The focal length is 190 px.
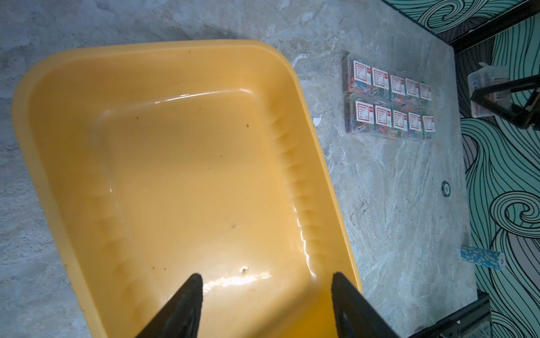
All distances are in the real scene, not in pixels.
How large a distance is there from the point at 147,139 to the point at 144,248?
0.378 ft

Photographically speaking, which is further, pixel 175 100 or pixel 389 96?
pixel 389 96

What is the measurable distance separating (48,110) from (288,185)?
25.5 centimetres

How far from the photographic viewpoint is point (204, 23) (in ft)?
0.857

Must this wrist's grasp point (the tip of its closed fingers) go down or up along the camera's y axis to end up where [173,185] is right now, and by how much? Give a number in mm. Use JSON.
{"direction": "up", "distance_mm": 36}

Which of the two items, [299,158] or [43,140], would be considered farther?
[299,158]

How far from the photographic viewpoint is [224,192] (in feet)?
0.822

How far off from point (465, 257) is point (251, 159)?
62.3 centimetres

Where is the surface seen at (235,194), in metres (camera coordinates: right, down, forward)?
(-0.042, 0.028, 0.257)

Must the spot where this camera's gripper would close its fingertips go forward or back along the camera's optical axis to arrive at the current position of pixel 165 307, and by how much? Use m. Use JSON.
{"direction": "back", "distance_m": 0.024}

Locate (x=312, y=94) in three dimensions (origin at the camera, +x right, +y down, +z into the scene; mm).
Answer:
(80, -127, 330)

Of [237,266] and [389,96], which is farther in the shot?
[389,96]

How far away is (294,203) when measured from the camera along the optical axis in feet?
0.946

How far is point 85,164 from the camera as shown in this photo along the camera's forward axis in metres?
0.186

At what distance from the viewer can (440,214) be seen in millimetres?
469

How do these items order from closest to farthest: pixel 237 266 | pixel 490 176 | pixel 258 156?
1. pixel 237 266
2. pixel 258 156
3. pixel 490 176

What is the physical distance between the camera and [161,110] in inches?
9.00

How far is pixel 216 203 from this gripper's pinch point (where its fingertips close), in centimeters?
16.4

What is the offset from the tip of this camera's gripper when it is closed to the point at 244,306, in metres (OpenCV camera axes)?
(-0.028, 0.113, 0.151)

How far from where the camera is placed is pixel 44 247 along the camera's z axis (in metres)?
0.178

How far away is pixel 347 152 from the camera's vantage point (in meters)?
0.352

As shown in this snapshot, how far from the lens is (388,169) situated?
15.66 inches

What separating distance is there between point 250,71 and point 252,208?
0.170m

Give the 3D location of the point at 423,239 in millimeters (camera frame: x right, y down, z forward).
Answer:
(360, 144, 431)

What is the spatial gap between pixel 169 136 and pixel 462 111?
0.815 m

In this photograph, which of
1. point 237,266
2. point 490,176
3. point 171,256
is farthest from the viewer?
point 490,176

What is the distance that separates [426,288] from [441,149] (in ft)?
1.074
